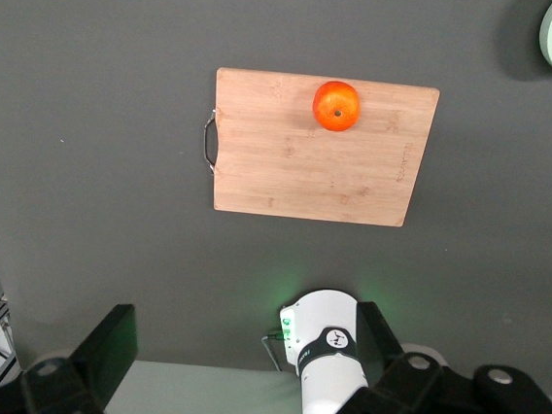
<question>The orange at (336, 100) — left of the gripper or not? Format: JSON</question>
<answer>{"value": false}</answer>
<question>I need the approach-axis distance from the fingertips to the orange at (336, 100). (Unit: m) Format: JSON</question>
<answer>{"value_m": 0.359}</answer>
